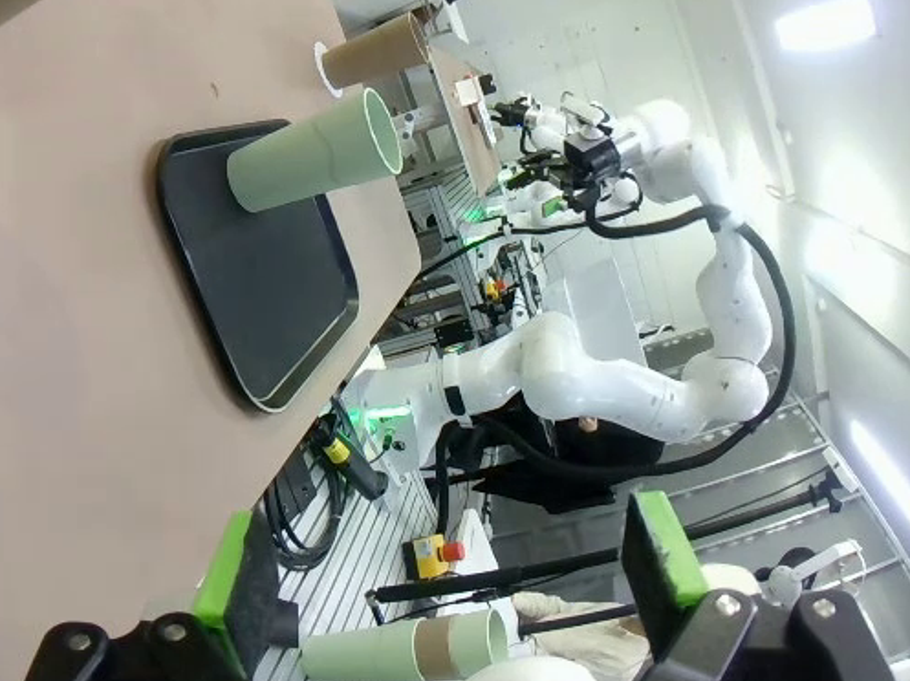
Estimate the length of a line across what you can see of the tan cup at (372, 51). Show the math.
Actual size ≈ 7.2 cm
Edge pixels: (367, 34), (382, 78)
Size in the image = √((382 - 367)² + (78 - 34)²) = 46 px
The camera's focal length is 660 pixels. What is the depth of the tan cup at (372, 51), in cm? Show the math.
Distance from the camera = focal length × actual size / size in the image = 660 × 7.2 / 46 = 103.3 cm
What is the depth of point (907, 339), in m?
2.54
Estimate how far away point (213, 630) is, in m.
0.10
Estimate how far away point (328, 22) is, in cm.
110.2
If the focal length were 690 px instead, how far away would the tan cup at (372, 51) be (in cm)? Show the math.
Distance from the camera = focal length × actual size / size in the image = 690 × 7.2 / 46 = 108.0 cm
